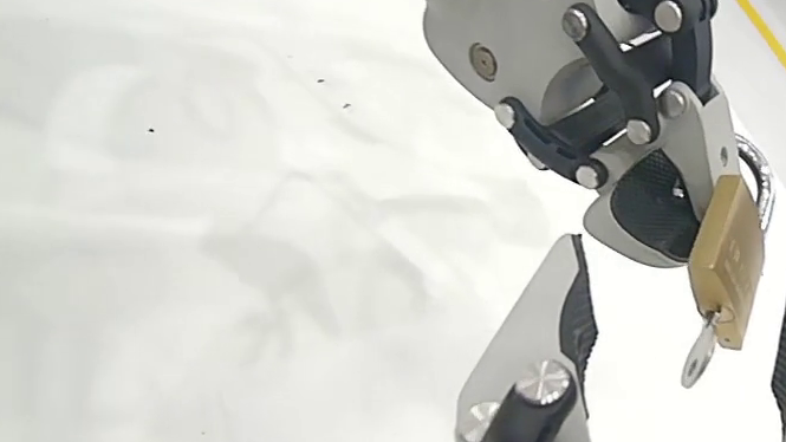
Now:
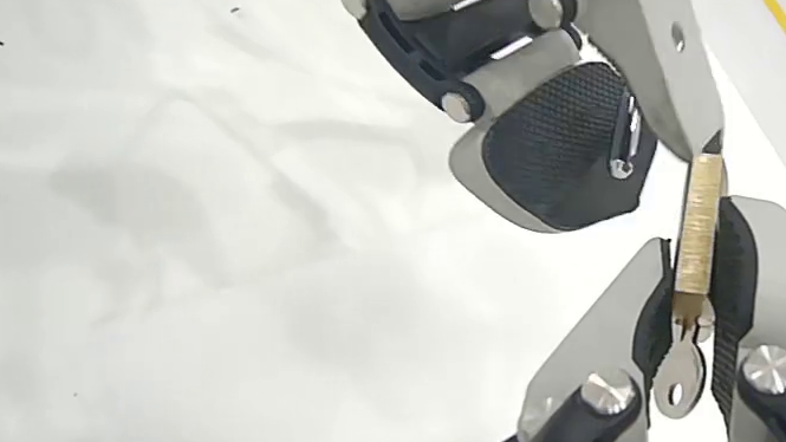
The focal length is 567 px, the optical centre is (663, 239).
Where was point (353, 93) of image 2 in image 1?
[444, 175]
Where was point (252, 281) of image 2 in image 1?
[359, 335]
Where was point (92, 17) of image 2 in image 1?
[232, 108]
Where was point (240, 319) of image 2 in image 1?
[349, 367]
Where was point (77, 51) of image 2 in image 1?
[219, 136]
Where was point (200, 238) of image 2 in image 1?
[318, 296]
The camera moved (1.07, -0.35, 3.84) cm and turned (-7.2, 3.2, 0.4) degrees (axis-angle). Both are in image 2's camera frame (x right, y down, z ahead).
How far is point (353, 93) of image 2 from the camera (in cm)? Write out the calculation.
Match in image 1: (444, 175)
Lens distortion: too large to triangulate
Depth ≈ 30.9 cm
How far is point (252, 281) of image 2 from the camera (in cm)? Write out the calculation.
Match in image 1: (359, 335)
Lens distortion: too large to triangulate
Depth ≈ 24.2 cm
